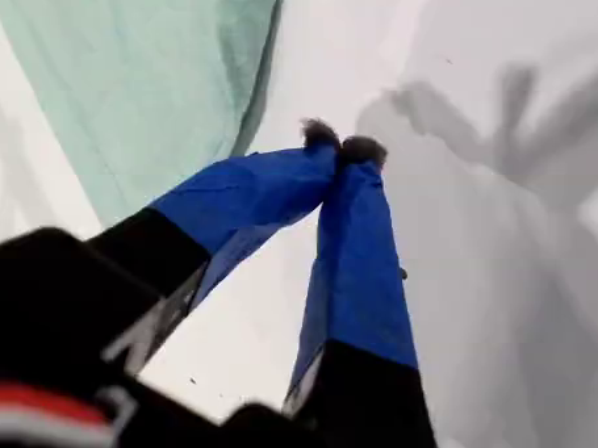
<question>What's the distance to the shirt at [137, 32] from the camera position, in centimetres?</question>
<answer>Estimated at 22.5 cm.</answer>
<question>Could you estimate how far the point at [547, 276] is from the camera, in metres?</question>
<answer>Somewhere near 0.146 m.</answer>
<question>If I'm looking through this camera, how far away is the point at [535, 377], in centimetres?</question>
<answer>I'd say 15.5 cm.</answer>
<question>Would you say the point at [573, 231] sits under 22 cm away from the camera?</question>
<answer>Yes</answer>
